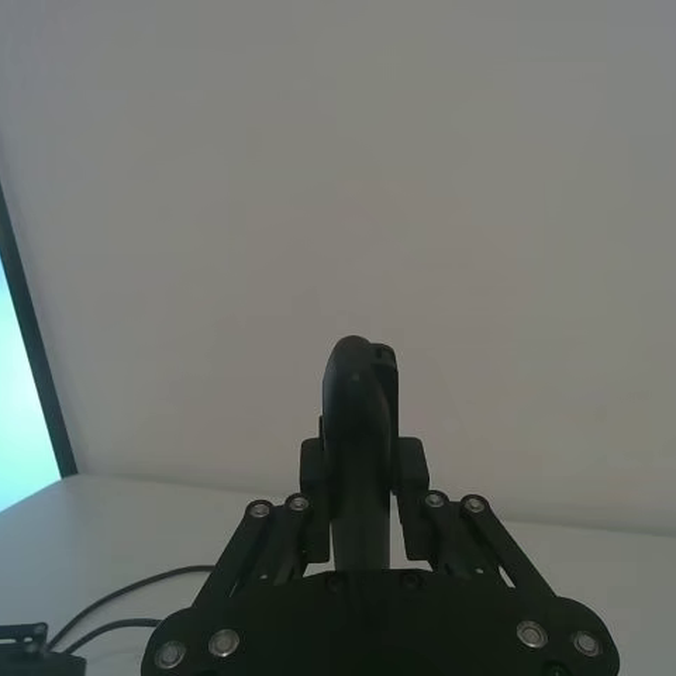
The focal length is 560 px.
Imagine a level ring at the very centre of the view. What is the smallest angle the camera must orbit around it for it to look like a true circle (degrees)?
about 78°
